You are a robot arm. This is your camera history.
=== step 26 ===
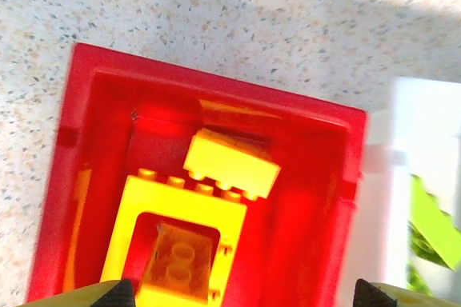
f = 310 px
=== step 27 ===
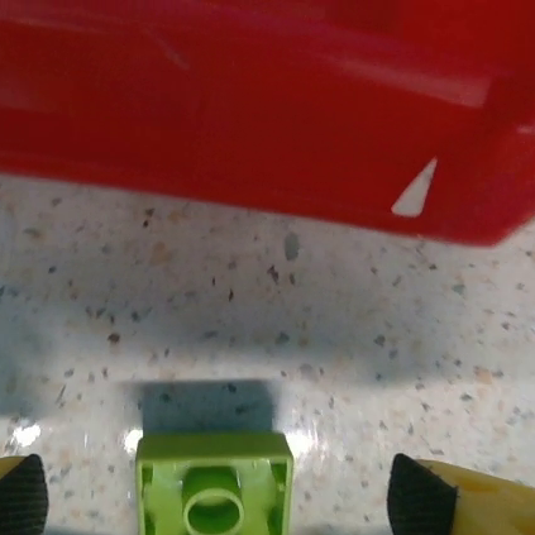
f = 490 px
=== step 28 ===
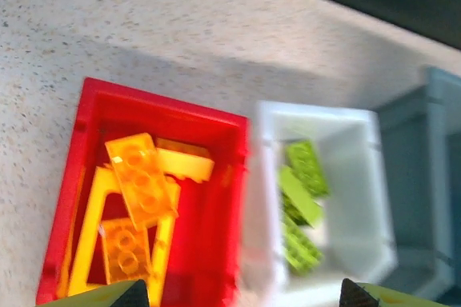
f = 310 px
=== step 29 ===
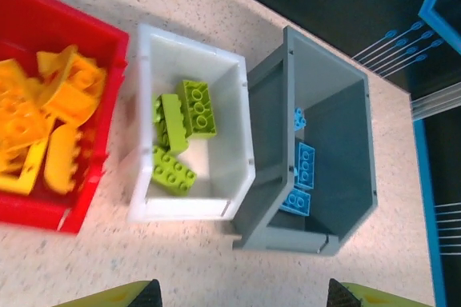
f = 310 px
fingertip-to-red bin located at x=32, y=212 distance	22.0 cm
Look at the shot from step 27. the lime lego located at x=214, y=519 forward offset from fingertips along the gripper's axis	0.5 cm
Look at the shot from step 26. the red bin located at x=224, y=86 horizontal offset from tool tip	left: 0.8 cm
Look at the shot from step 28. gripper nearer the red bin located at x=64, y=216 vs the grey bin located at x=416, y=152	the red bin
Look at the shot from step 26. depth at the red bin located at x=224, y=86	12.1 cm
